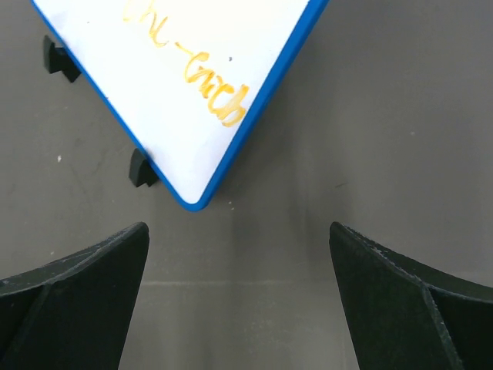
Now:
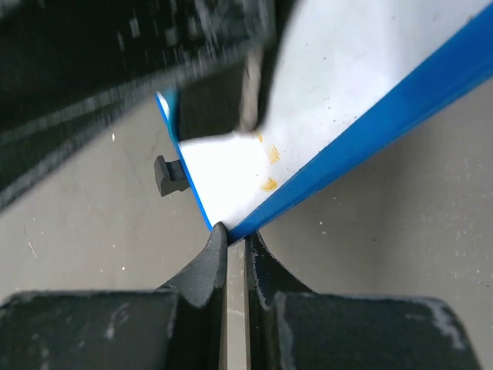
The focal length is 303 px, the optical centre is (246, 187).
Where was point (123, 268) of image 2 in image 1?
hidden
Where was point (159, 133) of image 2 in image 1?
[105, 154]
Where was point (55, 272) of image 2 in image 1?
out of view
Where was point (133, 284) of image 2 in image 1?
hidden
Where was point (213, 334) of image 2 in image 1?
on the gripper
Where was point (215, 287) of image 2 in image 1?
on the gripper
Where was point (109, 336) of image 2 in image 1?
on the gripper
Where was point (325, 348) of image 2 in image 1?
on the gripper
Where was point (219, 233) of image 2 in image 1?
on the gripper
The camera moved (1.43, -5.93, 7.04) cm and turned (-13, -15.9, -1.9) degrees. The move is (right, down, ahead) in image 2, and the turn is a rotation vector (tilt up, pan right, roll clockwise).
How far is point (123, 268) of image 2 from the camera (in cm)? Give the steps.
Same point in image 1: hidden, so can't triangulate
Depth ≈ 24.3 cm
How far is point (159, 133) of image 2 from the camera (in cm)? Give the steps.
Same point in image 1: (105, 154)
Lens distortion: small
Without the rotation = (105, 154) rotated by (13, 15.9, 1.9) degrees = (196, 84)
Shift in y = 84 - 133 = -49 px
Pixels from centre = 84 - 187 = -103 px
Depth = (focal length · move down - pixels from centre · move ahead) / shift = (303 · (-5.93) - (-103) · 7.04) / (-49) = (-1796.79 - (-725.12)) / (-49) = -1071.67 / (-49) = 21.9 cm
